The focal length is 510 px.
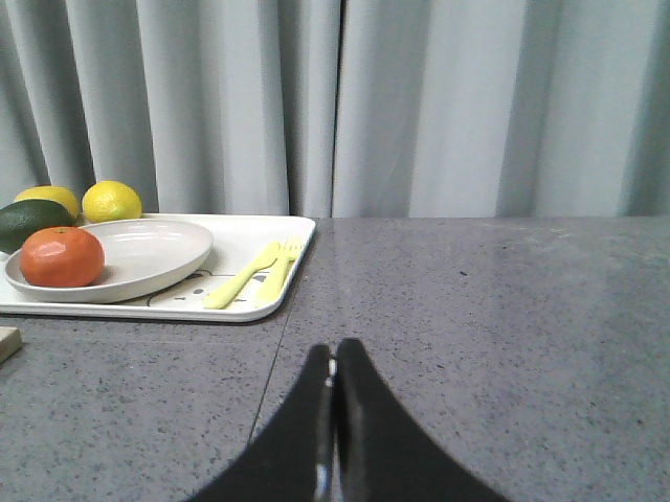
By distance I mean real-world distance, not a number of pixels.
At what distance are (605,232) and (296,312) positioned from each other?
42.1 centimetres

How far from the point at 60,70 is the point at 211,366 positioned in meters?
0.54

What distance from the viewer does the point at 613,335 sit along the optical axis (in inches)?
16.42

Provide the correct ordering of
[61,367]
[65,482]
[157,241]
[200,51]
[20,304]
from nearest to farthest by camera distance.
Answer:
[65,482] → [61,367] → [20,304] → [157,241] → [200,51]

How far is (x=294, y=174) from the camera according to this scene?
0.73m

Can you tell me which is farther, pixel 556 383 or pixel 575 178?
pixel 575 178

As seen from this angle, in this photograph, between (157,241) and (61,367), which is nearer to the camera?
(61,367)

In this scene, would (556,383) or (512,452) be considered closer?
(512,452)

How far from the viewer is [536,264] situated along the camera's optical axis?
554 millimetres

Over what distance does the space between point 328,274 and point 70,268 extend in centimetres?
24.4

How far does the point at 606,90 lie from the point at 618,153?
0.273 ft

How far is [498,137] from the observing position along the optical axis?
678mm

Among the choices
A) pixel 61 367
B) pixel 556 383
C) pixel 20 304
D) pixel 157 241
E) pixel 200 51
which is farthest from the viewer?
pixel 200 51

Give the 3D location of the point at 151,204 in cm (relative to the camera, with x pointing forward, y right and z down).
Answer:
(78.1, -27.3, -5.2)

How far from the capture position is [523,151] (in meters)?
0.71

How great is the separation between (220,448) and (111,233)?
1.264ft

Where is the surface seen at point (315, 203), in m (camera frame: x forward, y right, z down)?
(0.728, -0.023, -0.050)

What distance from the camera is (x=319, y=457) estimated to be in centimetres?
7.1

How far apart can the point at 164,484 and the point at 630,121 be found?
672mm

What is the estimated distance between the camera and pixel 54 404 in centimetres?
34.5

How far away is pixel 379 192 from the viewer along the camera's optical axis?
737 mm

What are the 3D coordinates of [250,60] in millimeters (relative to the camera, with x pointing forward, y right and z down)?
(659, -103, -227)

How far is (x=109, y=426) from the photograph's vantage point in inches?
12.78
